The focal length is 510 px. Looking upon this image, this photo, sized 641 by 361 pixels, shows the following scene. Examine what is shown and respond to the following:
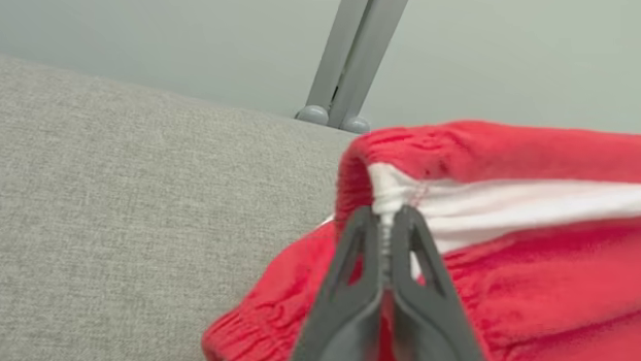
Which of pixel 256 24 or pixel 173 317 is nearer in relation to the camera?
pixel 173 317

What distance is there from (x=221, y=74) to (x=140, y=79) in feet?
0.29

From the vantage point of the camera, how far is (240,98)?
634mm

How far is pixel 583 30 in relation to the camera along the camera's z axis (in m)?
0.65

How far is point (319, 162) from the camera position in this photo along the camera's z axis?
12.37 inches

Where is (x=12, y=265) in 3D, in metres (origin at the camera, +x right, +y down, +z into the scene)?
(-0.109, 0.030, 0.187)

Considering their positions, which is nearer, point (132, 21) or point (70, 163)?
point (70, 163)

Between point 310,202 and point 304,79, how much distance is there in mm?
388

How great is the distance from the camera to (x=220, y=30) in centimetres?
58.2

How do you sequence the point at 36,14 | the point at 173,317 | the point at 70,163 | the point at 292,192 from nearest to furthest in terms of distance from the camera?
1. the point at 173,317
2. the point at 70,163
3. the point at 292,192
4. the point at 36,14

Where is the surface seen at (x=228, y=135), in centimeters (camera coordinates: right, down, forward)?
(-5.4, -2.7, 30.9)

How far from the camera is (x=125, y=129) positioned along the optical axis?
0.912 feet

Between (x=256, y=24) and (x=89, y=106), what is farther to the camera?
(x=256, y=24)

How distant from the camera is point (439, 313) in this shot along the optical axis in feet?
0.25

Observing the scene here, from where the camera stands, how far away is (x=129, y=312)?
0.18 metres

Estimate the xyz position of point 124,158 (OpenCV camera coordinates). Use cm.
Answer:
(-9.5, -1.1, 25.6)

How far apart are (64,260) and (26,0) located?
0.45 m

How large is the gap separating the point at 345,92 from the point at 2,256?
0.51m

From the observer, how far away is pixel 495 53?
25.70 inches

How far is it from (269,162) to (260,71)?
349 millimetres

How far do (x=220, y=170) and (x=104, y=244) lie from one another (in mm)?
79

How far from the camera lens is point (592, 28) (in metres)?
0.65

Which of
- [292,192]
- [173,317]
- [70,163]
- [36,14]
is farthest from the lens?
[36,14]
